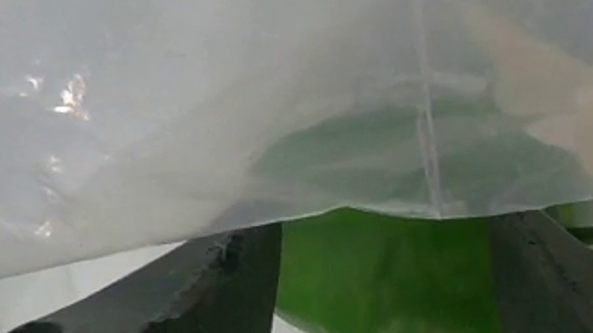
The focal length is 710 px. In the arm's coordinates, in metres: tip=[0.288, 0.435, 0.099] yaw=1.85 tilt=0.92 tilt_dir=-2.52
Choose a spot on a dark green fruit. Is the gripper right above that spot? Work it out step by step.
Dark green fruit: pixel (391, 290)
Going straight down, the gripper lands at: (471, 170)
Offset right in the picture ≈ -0.003 m
Offset up in the picture ≈ -0.023 m
Picture right, in the arm's axes = (cos(yaw), sin(yaw)) = (cos(1.85), sin(1.85)) = (-0.276, 0.961)
Picture up, in the arm's axes = (-sin(yaw), cos(yaw)) = (-0.961, -0.276)
Move = offset right · picture right + offset up · picture up = -0.003 · (-0.276, 0.961) + (-0.023) · (-0.961, -0.276) = (0.023, 0.003) m
Target = tip + move = (0.288, 0.435) + (0.023, 0.003) = (0.311, 0.438) m
Length of the move = √(0.023² + 0.003²) = 0.023 m
Lined up (within 0.02 m)? 0.023 ≥ 0.02, so no
